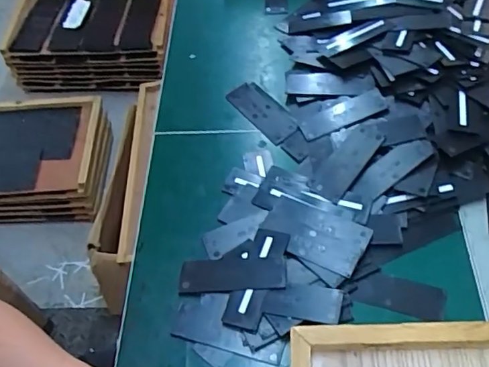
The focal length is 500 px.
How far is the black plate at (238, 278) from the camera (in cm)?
43.5
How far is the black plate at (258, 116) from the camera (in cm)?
55.4
